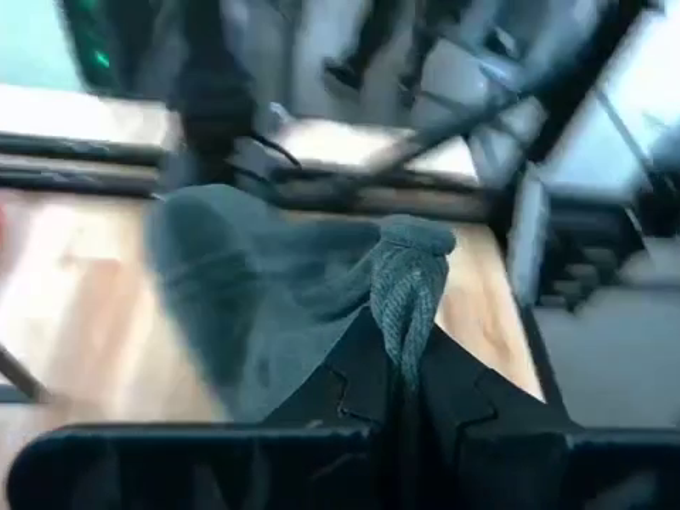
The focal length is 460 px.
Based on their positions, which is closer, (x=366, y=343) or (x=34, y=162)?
(x=366, y=343)

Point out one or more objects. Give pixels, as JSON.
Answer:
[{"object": "hat", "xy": [264, 303]}]

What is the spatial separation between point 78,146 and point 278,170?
24.4 cm

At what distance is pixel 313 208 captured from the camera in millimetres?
576

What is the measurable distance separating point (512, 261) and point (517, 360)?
0.124 m

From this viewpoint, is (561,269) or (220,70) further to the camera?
(561,269)

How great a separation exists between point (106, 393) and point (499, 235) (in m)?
0.480

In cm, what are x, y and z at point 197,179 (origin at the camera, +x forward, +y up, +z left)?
(52.8, 8.7, 16.3)

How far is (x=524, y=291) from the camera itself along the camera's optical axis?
544 millimetres

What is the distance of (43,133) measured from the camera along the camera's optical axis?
0.574 metres

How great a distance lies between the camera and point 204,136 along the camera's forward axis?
0.493 meters

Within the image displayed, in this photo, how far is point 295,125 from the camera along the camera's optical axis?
66.4 cm

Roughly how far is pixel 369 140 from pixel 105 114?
361 millimetres

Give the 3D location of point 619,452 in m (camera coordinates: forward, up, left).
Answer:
(0.034, -0.015, -0.021)

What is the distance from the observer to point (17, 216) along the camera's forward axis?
0.508 m

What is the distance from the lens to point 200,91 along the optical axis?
46.1 centimetres

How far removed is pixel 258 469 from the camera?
1.37 inches

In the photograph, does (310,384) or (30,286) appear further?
(30,286)
